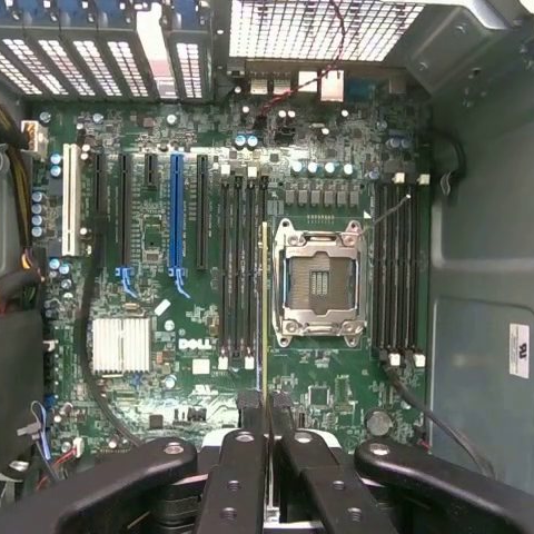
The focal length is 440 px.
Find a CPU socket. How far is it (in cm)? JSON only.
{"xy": [319, 284], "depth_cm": 35.8}
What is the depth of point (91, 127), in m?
0.352
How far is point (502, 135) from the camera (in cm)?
27.6
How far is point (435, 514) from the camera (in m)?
0.088
